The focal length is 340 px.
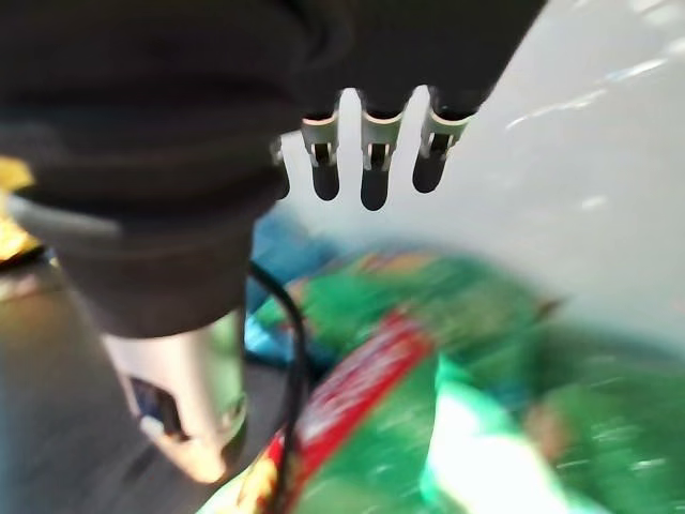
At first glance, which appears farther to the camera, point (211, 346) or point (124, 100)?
point (211, 346)

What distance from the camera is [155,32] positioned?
3.7 cm

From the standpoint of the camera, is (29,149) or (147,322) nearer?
(29,149)

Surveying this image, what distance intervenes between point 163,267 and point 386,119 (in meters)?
0.099

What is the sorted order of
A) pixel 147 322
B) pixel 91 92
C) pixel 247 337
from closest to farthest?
pixel 91 92 → pixel 147 322 → pixel 247 337

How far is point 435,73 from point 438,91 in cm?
2.4

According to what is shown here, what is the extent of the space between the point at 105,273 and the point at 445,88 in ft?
0.279

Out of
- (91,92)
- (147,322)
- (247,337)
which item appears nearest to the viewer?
(91,92)

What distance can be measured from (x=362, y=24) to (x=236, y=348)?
6.7 cm

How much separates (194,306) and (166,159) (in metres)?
0.027

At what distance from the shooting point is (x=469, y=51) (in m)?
0.071

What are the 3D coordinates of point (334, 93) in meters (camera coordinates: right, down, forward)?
(0.002, -0.040, 0.076)

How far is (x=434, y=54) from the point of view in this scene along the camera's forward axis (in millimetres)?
70

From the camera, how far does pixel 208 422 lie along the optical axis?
0.263ft

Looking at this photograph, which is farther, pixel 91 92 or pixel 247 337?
pixel 247 337

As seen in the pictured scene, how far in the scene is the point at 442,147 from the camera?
0.135 metres

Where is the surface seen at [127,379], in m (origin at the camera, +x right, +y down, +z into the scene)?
(-0.041, 0.022, 0.071)

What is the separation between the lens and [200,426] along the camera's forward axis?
0.263 ft

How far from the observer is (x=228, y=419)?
0.084 m

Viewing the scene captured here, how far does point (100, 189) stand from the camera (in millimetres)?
44

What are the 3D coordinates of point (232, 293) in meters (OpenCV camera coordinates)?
(-0.018, 0.004, 0.065)

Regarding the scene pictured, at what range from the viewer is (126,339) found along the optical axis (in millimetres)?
63
